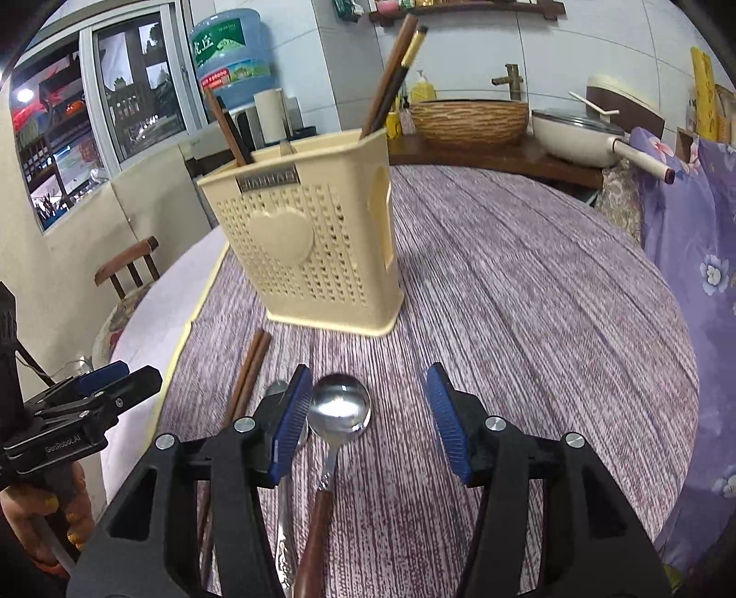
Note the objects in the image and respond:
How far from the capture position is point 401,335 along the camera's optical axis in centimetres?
23.3

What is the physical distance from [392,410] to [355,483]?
2.25 inches

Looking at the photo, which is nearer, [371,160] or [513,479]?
[513,479]

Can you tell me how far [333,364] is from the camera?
0.22 meters

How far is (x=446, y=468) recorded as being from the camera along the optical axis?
14.3cm

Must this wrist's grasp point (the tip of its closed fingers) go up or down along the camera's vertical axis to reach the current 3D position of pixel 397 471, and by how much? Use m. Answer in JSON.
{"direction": "down", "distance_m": 0.069}

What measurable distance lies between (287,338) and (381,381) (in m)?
0.10

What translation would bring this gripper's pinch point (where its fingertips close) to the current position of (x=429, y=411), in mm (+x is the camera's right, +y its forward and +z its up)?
(40, 47, -40)

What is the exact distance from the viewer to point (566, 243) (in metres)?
0.29

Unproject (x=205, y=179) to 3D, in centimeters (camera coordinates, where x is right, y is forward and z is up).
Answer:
(-12.3, 17.4, 8.9)

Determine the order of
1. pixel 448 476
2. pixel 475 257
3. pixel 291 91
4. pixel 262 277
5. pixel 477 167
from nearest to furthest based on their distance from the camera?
1. pixel 448 476
2. pixel 262 277
3. pixel 475 257
4. pixel 477 167
5. pixel 291 91

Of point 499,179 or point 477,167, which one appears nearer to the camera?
point 499,179

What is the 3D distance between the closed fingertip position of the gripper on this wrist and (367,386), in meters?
0.08

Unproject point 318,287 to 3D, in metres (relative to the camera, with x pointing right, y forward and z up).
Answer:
(-0.039, 0.220, 0.008)

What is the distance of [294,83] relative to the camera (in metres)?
0.75

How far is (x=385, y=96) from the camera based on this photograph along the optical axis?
0.523ft

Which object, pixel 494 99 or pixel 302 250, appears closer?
pixel 302 250

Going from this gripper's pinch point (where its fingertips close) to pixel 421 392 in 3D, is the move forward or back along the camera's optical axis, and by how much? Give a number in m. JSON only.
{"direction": "forward", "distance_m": 0.059}

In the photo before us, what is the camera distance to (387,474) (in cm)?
14.8

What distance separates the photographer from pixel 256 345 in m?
0.24

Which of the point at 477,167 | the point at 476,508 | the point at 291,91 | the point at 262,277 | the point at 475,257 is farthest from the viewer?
the point at 291,91

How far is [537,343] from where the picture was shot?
0.645ft

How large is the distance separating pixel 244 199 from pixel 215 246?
330mm

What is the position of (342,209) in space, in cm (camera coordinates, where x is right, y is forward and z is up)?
(-1.6, 16.2, 5.2)

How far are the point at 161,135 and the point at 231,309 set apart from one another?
0.98 meters

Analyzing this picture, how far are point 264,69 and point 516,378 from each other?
1.05 m

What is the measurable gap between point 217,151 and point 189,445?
3.150 feet
